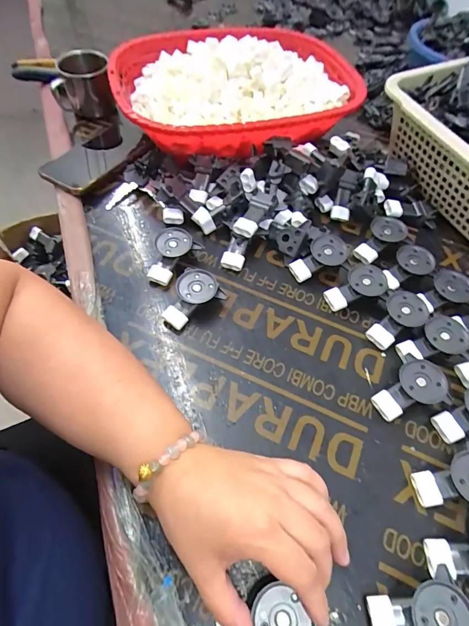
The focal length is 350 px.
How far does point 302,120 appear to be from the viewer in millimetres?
457

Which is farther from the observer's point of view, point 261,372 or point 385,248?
point 385,248

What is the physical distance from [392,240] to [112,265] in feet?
1.121

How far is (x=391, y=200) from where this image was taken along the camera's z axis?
480 mm

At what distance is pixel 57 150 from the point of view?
1.870 feet

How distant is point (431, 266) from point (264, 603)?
1.218 ft

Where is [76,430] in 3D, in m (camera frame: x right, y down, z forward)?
(-0.120, 0.090, 0.270)

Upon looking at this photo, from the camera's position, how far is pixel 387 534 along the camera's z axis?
11.54 inches

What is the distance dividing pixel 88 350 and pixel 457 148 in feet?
1.533

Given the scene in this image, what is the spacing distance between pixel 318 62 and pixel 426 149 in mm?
251

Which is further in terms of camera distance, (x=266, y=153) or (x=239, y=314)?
(x=266, y=153)

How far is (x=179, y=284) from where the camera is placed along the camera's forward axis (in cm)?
38.4

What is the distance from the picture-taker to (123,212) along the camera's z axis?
0.466 meters

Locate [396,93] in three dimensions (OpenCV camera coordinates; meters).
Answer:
(0.213, -0.288, 0.464)

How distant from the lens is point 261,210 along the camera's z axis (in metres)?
0.433

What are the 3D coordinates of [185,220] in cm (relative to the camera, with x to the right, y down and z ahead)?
(-6.4, -12.0, 45.9)

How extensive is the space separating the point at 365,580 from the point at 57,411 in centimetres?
27.2

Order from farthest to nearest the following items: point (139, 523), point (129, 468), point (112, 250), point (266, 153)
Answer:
point (266, 153) → point (112, 250) → point (139, 523) → point (129, 468)

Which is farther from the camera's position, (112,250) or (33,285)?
(112,250)

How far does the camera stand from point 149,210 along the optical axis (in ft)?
1.580

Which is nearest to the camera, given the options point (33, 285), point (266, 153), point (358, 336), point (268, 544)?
point (268, 544)

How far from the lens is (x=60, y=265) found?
2.321 ft
